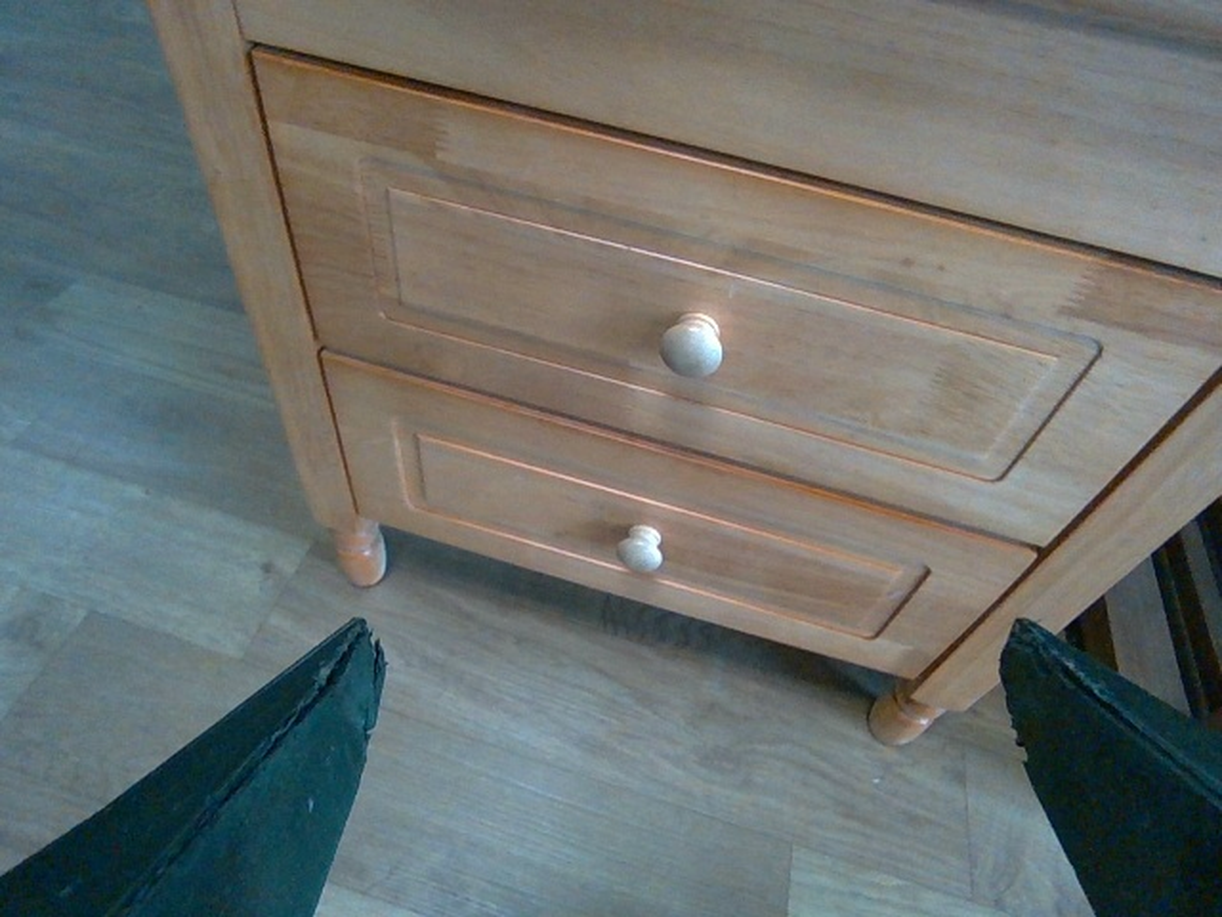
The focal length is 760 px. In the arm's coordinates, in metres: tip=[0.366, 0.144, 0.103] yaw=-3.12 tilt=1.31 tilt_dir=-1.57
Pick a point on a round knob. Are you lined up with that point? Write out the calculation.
Round knob: pixel (694, 339)
Going straight down, the gripper lands: below the picture
Error right in the picture: about 0.029 m
Error up in the picture: about 0.191 m
Picture right, in the arm's axes = (cos(yaw), sin(yaw)) = (cos(-3.12), sin(-3.12)) = (-1.000, -0.022)
Picture up, in the arm's axes = (-sin(yaw), cos(yaw)) = (0.022, -1.000)
Move = error right * picture right + error up * picture up = 0.029 * (-1.000, -0.022) + 0.191 * (0.022, -1.000) = (-0.025, -0.192) m
Target = tip + move = (0.366, 0.144) + (-0.025, -0.192) = (0.341, -0.048) m
Length of the move = sqrt((-0.025)^2 + (-0.192)^2) = 0.194 m
Lined up (within 0.02 m)? 0.194 >= 0.02, so no
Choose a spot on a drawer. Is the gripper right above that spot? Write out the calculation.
Drawer: pixel (795, 564)
Going straight down, the gripper lands: below the picture
Error right in the picture: about 0.110 m
Error up in the picture: about 0.203 m
Picture right, in the arm's axes = (cos(yaw), sin(yaw)) = (cos(-3.12), sin(-3.12)) = (-1.000, -0.022)
Picture up, in the arm's axes = (-sin(yaw), cos(yaw)) = (0.022, -1.000)
Move = error right * picture right + error up * picture up = 0.110 * (-1.000, -0.022) + 0.203 * (0.022, -1.000) = (-0.106, -0.205) m
Target = tip + move = (0.366, 0.144) + (-0.106, -0.205) = (0.260, -0.061) m
Length of the move = sqrt((-0.106)^2 + (-0.205)^2) = 0.231 m
Lined up (within 0.02 m)? 0.231 >= 0.02, so no
